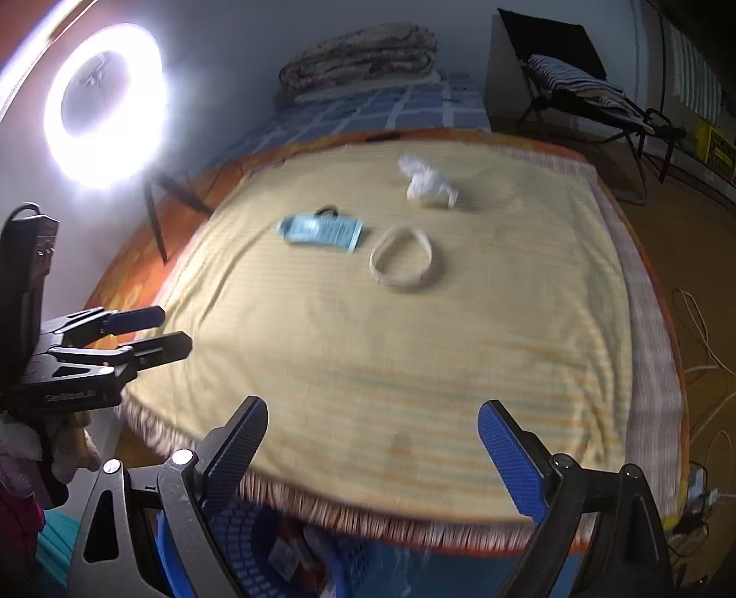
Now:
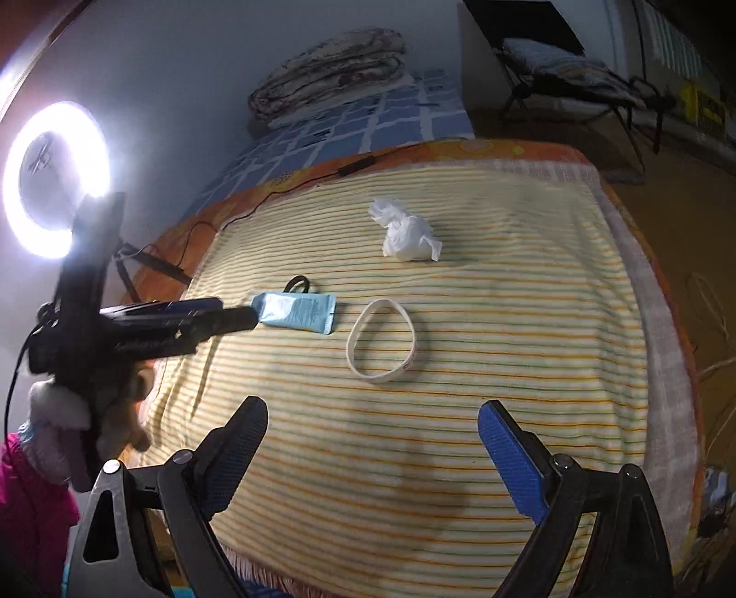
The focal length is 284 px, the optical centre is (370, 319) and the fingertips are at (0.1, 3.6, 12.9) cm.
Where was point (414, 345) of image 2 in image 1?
[431, 260]
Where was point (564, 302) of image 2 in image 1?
[557, 250]
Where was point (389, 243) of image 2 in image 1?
[414, 187]
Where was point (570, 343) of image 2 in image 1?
[562, 279]
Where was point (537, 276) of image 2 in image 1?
[535, 228]
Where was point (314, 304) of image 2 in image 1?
[342, 226]
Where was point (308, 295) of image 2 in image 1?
[336, 218]
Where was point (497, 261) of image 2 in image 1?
[502, 213]
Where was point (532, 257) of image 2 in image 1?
[532, 215]
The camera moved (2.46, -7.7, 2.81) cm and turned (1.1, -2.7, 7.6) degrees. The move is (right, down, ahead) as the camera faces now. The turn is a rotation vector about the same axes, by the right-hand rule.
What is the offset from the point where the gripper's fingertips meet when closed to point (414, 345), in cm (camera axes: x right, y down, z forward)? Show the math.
In image 1: (431, 260)
Lens distortion: small
Corrected for the turn = (431, 260) rotated by (-1.1, 2.7, -7.6) degrees = (437, 257)
Parallax in y = 257 - 345 = -88 px
Pixels from centre = 257 - 319 = -62 px
Depth = (focal length × move down - pixels from centre × move ahead) / parallax = (284 × (-7.7) - (-62) × 2.81) / (-88) = (-2186.8 - (-174.22)) / (-88) = -2012.58 / (-88) = 22.9 cm
Right of the camera = (x - centre x) × depth / focal length = (414 - 370) × 22.9 / 284 = 3.5 cm
Down from the camera = (y - centre y) × depth / focal length = (345 - 319) × 22.9 / 284 = 2.1 cm
Offset = (right, down, depth) - fingertips = (3.5, 2.1, 22.9) - (0.1, 3.6, 12.9) = (3.4, -1.5, 10.0) cm
Between the fingers? no
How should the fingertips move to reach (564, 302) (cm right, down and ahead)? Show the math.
In image 1: (557, 250)
Lens distortion: too large to triangulate
Estimated depth ≈ 20.1 cm
Right of the camera ≈ 16.6 cm
Down from the camera ≈ -1.5 cm
Offset = (right, down, depth) - fingertips = (16.6, -1.5, 20.1) - (0.1, 3.6, 12.9) = (16.5, -5.1, 7.2) cm
Between the fingers? no
